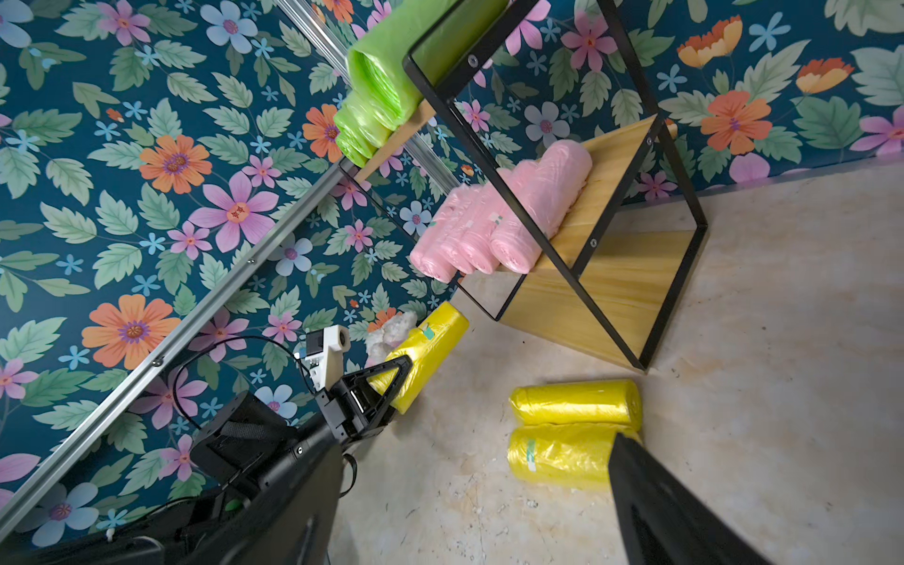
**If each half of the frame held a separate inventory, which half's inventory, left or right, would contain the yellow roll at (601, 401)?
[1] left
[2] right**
2

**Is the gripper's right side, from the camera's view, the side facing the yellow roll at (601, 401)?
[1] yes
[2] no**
1

